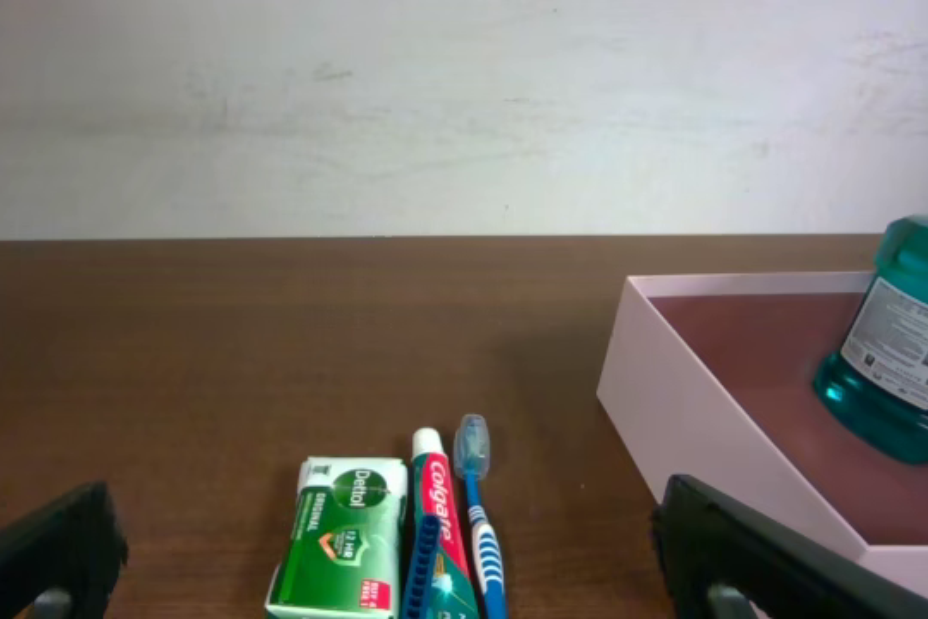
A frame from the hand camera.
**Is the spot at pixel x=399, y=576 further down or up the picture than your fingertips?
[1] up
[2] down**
[2] down

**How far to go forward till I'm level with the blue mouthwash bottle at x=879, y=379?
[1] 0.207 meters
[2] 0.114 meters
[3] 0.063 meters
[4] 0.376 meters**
[1] 0.207 meters

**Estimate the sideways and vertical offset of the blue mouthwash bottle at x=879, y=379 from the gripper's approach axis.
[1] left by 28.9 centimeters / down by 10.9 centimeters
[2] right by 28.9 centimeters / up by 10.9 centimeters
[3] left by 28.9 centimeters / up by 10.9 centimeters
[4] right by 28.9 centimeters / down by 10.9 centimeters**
[4] right by 28.9 centimeters / down by 10.9 centimeters

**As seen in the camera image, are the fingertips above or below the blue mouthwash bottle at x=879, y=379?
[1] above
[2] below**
[2] below

